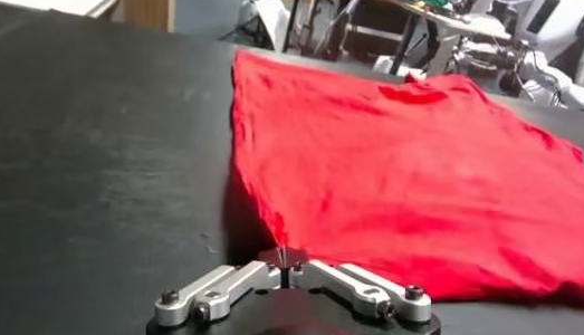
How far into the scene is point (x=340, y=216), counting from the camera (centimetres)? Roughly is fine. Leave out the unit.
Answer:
29
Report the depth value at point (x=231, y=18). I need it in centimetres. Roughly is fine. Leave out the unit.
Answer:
408
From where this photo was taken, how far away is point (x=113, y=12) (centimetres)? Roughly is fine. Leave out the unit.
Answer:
104
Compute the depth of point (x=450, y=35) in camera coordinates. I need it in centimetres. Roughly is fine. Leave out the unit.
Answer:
159
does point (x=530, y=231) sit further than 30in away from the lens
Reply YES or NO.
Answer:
NO.
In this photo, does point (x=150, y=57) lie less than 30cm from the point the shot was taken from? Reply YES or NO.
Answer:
NO.
